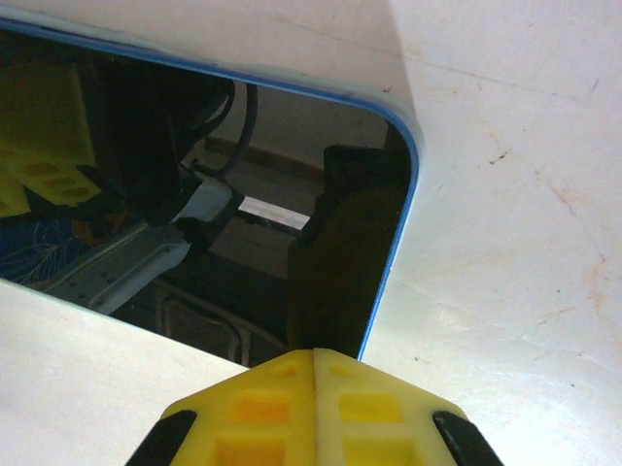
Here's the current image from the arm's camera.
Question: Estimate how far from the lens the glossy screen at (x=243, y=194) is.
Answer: Around 3.5 inches

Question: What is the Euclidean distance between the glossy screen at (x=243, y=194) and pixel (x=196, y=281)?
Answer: Around 1.1 inches

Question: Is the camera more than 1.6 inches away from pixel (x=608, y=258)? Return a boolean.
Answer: True

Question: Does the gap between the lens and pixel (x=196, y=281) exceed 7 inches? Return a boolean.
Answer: False

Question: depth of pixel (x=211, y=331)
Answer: Around 4.1 inches

